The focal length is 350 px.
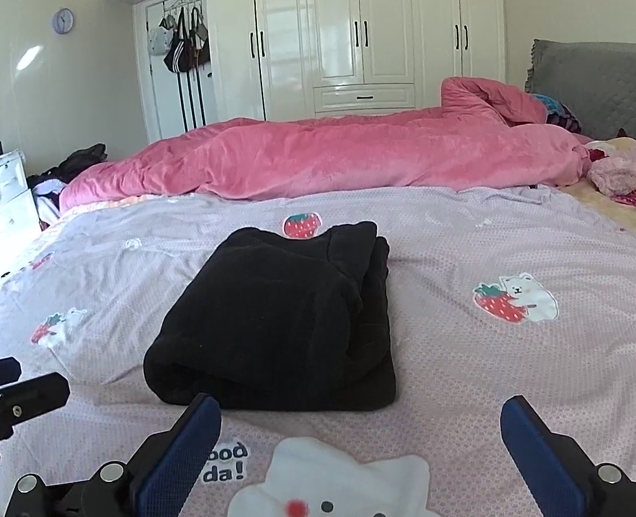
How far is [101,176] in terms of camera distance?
3.351ft

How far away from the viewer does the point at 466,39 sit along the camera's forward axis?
2.269 m

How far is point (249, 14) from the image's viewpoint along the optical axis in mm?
2269

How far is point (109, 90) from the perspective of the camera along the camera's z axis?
2.534 m

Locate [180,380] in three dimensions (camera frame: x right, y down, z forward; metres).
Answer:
(-0.112, 0.093, 0.251)

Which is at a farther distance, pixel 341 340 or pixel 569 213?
pixel 569 213

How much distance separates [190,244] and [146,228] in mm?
164

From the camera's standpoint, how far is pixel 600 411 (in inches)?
6.84

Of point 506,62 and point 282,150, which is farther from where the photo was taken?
point 506,62

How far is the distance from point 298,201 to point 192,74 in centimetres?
324.2

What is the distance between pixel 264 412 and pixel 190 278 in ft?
0.891

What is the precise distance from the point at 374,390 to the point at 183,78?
3.711 metres

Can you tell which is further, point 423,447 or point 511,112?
point 511,112

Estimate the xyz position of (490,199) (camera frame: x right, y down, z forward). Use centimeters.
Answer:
(30.9, -11.6, 57.6)

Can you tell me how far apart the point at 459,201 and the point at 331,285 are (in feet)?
1.351

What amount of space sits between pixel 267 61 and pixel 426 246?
2.643 metres

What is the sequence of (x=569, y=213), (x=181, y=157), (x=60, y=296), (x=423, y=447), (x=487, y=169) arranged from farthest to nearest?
(x=181, y=157)
(x=487, y=169)
(x=569, y=213)
(x=60, y=296)
(x=423, y=447)

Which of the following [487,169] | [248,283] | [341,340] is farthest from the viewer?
[487,169]

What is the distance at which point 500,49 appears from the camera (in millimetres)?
2265

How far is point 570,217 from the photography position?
487 millimetres

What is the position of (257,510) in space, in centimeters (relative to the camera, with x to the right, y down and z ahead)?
(-4.3, 15.3, 17.3)

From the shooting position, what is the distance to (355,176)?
618 millimetres

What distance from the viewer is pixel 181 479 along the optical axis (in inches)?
2.99
